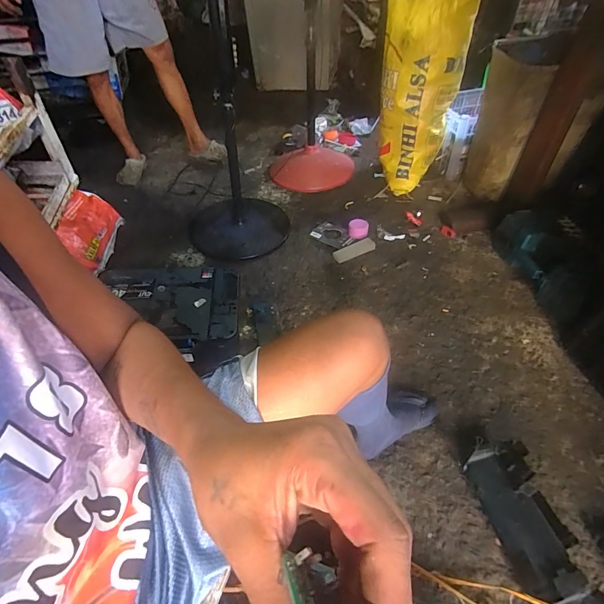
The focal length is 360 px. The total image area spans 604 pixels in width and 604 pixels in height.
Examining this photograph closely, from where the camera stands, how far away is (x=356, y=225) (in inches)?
52.80

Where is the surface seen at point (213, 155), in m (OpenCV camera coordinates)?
(-0.436, -0.717, 1.729)

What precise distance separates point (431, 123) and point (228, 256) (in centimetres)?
92.2

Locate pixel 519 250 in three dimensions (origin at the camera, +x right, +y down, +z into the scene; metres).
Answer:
(0.685, -0.163, 1.176)

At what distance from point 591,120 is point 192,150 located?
5.152 feet

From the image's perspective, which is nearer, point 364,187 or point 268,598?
point 268,598

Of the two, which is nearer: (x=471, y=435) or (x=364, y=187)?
(x=471, y=435)

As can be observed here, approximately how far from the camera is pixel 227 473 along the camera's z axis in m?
0.169

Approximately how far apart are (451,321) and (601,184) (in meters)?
0.844

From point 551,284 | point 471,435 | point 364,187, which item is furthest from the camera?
point 364,187

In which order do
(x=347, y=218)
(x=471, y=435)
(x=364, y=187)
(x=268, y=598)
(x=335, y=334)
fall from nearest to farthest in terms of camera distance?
(x=268, y=598) < (x=335, y=334) < (x=471, y=435) < (x=347, y=218) < (x=364, y=187)

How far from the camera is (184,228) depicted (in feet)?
4.628

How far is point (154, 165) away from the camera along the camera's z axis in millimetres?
1816

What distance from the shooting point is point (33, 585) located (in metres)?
0.237

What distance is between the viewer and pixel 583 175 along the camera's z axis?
140.5 cm

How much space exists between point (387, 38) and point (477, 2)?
0.974 feet

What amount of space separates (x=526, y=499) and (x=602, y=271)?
2.000 ft

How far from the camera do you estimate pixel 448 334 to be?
41.51 inches

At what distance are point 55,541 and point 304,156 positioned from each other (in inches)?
64.71

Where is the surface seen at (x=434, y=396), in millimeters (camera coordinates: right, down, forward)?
(334, 241, 925)

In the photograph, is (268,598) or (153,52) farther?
(153,52)

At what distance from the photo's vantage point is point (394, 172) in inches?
59.57

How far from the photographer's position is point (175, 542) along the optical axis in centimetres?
37.7
